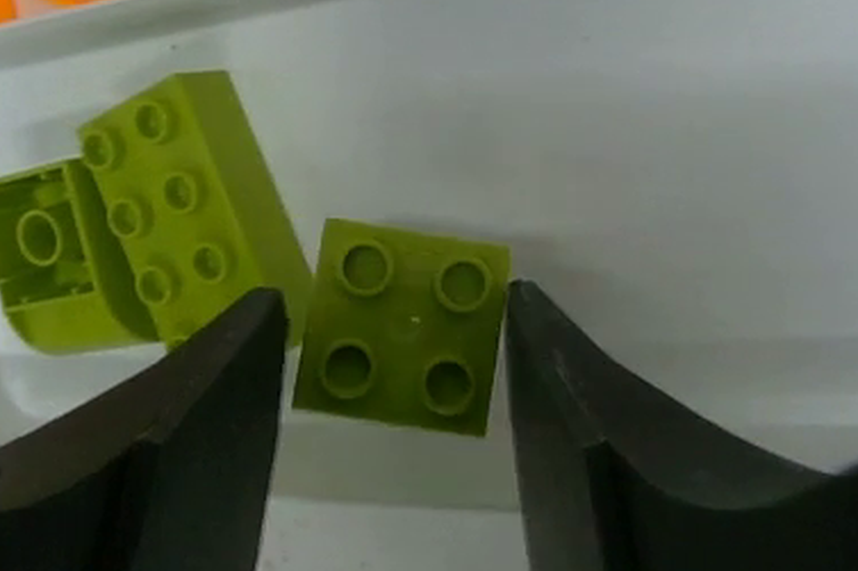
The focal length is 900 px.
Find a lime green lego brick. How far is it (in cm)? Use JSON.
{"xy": [408, 305], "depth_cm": 14.8}
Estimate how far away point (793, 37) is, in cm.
15.8
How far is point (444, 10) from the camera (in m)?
0.182
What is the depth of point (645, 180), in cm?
17.3
